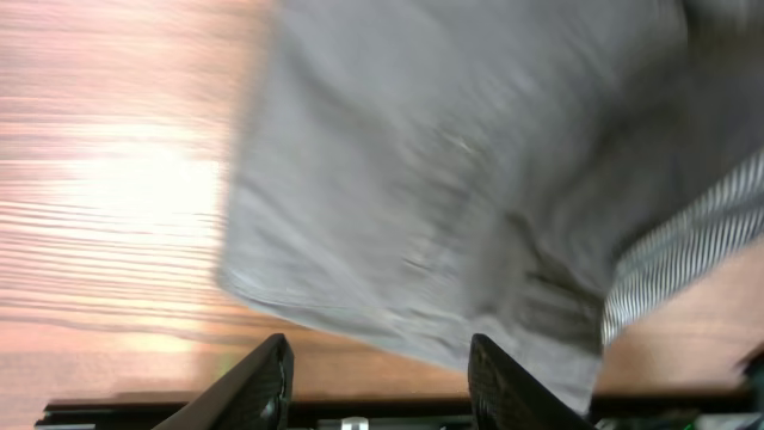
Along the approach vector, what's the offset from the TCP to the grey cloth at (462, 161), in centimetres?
15.0
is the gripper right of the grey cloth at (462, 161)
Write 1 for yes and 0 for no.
0
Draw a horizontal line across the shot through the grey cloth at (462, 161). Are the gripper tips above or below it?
below
